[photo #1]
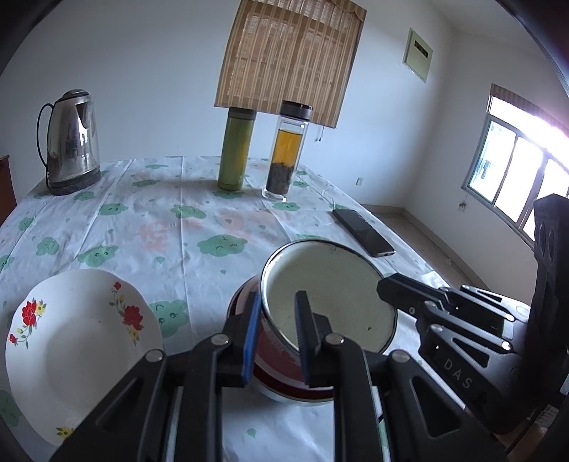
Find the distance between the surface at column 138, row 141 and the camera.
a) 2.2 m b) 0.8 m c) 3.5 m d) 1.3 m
d)
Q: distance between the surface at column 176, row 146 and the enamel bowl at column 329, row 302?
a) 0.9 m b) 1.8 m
b)
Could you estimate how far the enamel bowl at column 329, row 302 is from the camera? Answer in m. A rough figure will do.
0.2 m
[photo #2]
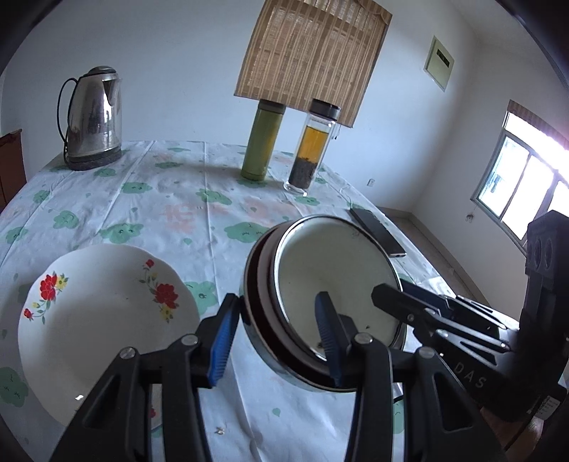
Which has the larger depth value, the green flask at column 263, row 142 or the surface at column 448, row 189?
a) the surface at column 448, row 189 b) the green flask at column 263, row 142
a)
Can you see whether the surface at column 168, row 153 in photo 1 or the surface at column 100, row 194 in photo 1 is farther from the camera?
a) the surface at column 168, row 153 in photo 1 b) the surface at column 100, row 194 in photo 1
a)
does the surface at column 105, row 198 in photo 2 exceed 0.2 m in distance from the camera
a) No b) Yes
b)
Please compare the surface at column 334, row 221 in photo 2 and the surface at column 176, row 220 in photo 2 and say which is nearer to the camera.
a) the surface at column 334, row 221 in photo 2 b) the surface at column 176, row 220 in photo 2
a)
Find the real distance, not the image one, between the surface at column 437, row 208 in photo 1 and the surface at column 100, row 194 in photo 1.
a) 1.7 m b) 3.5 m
b)
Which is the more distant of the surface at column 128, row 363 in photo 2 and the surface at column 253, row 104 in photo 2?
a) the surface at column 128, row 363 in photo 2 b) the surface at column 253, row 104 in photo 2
b)
